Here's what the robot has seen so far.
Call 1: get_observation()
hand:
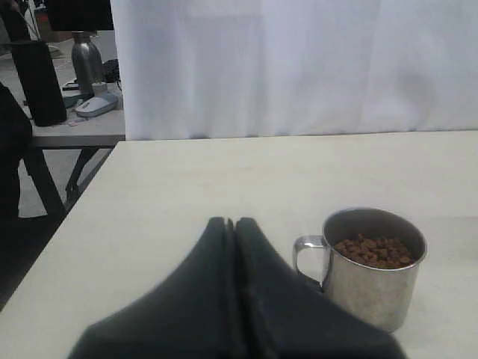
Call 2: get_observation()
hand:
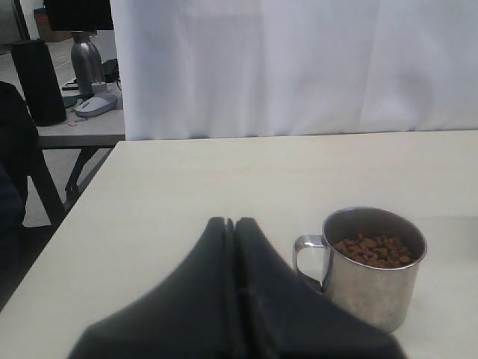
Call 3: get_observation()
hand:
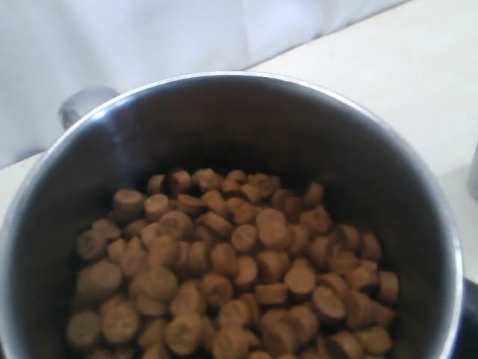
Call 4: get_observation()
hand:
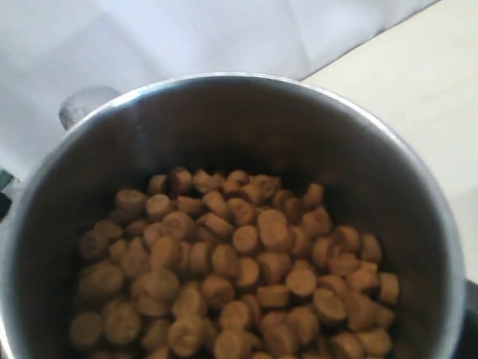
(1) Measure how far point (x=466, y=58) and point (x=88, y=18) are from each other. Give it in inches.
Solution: 16.3 inches
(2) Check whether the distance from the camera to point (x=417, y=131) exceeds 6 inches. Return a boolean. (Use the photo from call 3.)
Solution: true
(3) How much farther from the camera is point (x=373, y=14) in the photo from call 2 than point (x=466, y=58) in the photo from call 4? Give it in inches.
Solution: 6.9 inches
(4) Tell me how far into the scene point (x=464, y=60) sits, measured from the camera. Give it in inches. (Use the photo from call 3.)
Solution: 16.0 inches
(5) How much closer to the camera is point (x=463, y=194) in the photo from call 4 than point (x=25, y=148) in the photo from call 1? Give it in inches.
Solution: 15.2 inches
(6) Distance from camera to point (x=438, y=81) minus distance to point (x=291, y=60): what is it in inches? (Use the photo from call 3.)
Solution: -3.2 inches
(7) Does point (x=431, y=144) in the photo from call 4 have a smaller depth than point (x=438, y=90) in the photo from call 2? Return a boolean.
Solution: true
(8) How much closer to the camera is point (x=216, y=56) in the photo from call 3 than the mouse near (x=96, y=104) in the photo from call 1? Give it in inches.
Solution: 14.6 inches
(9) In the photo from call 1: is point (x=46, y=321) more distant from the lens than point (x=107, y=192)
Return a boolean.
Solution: false
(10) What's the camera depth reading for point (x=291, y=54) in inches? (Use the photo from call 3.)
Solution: 19.1 inches
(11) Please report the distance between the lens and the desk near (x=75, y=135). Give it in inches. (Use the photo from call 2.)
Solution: 28.2 inches
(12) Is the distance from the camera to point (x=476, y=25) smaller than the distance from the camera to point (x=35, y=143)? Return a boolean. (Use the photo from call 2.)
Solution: true
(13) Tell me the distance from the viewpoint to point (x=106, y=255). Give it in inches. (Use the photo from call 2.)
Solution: 16.3 inches
